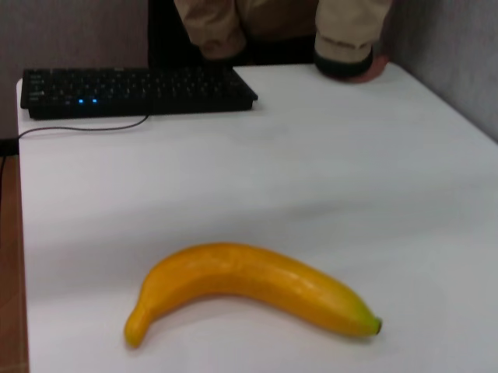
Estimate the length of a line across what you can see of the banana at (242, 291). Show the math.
Physical size ≈ 16.0 cm
Edge pixels: (139, 296), (347, 287)
Size in the image = √((347 - 139)² + (296 - 287)²) = 208 px
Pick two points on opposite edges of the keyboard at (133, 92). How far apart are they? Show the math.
Physical size ≈ 27.5 cm
Edge pixels: (22, 94), (253, 91)
Size in the image = √((253 - 22)² + (94 - 91)²) = 231 px
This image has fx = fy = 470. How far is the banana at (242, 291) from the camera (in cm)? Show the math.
Depth = focal length × physical size / size in the image = 470 × 16.0 / 208 = 36.2 cm
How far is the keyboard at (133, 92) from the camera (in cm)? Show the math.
Depth = focal length × physical size / size in the image = 470 × 27.5 / 231 = 56.0 cm
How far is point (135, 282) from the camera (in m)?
0.384
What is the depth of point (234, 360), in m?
0.345
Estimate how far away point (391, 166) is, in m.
0.566
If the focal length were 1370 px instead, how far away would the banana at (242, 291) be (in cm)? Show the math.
Depth = focal length × physical size / size in the image = 1370 × 16.0 / 208 = 105.4 cm
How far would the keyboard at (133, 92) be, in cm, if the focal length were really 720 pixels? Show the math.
Depth = focal length × physical size / size in the image = 720 × 27.5 / 231 = 85.7 cm
